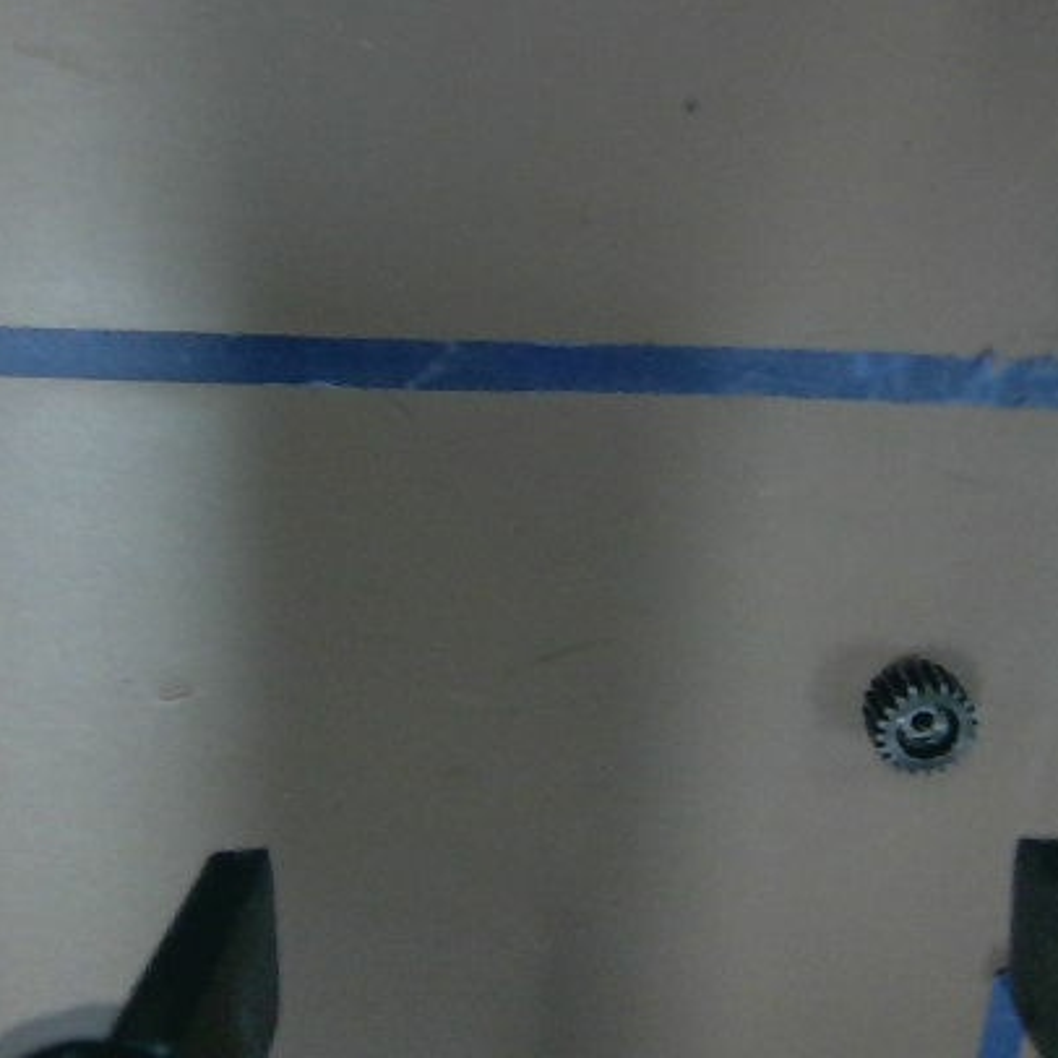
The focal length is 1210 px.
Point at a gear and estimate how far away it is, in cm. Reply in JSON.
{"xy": [918, 707], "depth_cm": 25.0}
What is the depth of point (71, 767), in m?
0.251
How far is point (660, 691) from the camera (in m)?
0.250
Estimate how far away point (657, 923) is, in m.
0.266
